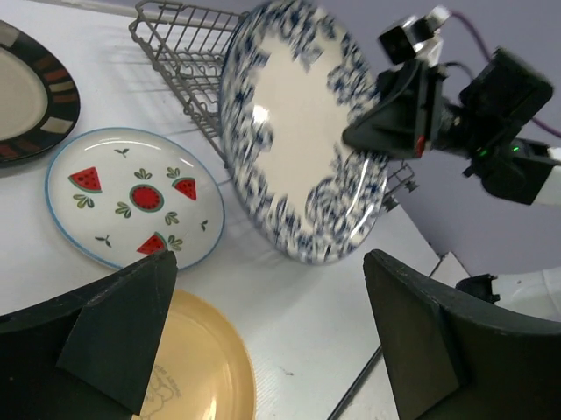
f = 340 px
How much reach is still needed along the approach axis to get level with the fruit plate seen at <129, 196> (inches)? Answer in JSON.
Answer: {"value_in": 7.6}
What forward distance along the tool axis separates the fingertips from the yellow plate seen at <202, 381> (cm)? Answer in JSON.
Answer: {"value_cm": 0.7}
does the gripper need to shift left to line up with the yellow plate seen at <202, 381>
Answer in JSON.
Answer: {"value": true}
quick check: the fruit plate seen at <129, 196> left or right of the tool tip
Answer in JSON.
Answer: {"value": "left"}
